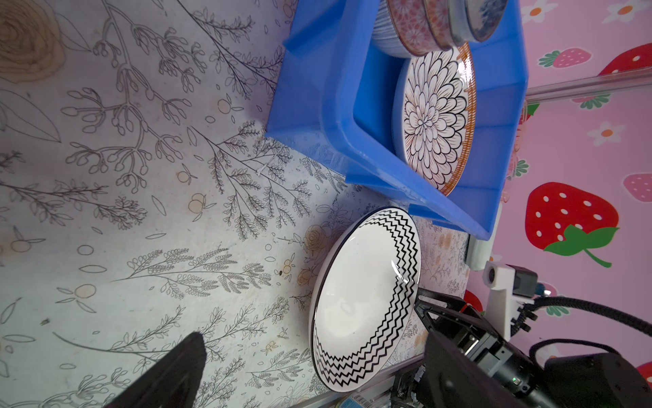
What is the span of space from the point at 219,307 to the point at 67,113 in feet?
0.482

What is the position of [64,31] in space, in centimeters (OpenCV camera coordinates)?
(-12.4, -8.5, 11.3)

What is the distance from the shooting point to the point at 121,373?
0.150 m

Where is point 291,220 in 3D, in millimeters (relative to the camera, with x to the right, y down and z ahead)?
(-24, 6, 220)

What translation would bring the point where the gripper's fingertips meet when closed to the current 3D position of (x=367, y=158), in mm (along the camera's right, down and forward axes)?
(29, -79, 31)

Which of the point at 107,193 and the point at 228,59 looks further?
the point at 228,59

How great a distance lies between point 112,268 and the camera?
0.455ft

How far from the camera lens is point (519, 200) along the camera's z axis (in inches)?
27.02

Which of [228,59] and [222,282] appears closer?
[228,59]

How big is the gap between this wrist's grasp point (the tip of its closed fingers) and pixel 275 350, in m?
0.164

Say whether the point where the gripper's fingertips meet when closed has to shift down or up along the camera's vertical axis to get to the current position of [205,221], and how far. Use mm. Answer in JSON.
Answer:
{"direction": "up", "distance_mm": 46}

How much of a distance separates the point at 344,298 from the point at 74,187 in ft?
0.859

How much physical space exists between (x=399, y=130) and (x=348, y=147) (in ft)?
0.518

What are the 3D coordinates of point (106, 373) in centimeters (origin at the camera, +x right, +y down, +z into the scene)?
(-13.4, 9.4, 14.5)

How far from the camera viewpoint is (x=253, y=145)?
0.183 meters

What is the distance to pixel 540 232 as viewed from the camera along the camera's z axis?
63.8cm

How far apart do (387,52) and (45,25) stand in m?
0.221

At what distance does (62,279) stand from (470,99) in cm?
48.1

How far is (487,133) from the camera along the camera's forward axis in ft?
1.210

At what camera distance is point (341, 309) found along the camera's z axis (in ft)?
0.945

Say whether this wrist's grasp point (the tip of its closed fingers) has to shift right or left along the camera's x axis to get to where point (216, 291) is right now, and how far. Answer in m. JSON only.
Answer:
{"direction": "left", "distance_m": 0.080}

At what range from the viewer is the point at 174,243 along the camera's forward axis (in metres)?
0.158

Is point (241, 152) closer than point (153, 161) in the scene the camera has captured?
No

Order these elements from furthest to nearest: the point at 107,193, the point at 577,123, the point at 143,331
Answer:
the point at 577,123 > the point at 143,331 > the point at 107,193

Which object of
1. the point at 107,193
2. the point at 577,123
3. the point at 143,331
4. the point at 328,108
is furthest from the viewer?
the point at 577,123

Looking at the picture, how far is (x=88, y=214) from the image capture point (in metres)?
0.128

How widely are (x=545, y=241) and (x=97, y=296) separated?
35.76 inches
